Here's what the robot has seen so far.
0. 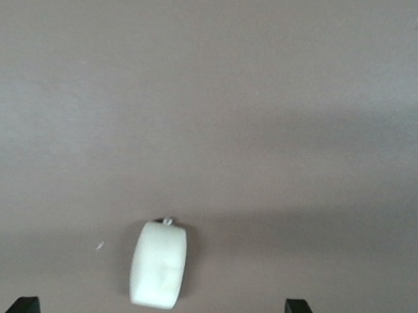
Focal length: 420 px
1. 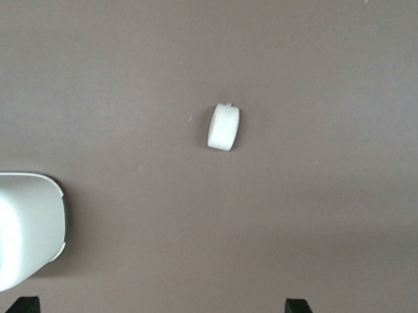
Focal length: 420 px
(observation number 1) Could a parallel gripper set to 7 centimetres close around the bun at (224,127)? Yep
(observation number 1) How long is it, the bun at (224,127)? Around 6.6 centimetres long.
